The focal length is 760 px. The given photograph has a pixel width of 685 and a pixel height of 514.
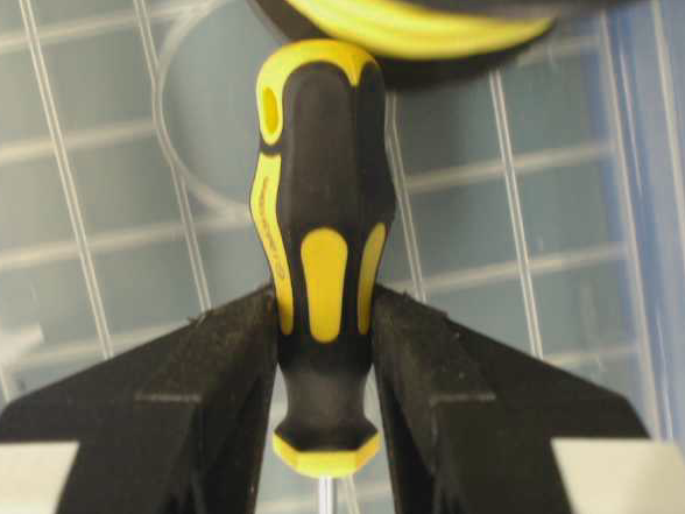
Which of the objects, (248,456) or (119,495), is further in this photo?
(248,456)

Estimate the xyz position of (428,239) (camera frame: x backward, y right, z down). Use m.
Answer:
(-0.186, 0.021, -0.004)

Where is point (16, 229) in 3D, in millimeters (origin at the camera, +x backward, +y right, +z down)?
(-188, -81, -7)

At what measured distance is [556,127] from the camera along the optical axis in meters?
0.181

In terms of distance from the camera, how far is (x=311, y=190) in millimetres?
121

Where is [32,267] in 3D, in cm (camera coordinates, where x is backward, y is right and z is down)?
(-18.9, -7.8, 0.3)

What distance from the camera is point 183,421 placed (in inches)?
3.29

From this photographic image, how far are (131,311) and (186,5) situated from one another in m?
0.076

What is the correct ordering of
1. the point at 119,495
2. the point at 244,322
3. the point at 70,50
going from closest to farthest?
the point at 119,495 → the point at 244,322 → the point at 70,50

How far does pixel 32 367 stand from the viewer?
0.636 ft

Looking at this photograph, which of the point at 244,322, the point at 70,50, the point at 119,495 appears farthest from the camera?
the point at 70,50

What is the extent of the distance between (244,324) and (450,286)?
8.0cm

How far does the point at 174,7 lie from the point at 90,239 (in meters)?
0.060

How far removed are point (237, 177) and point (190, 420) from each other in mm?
107

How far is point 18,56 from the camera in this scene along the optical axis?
0.592ft

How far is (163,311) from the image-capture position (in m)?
0.190

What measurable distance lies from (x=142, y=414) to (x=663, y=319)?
0.145 metres

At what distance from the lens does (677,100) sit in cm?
18.0

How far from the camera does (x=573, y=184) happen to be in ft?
0.601

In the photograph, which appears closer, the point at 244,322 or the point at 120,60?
the point at 244,322

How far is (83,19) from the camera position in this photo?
0.178 meters
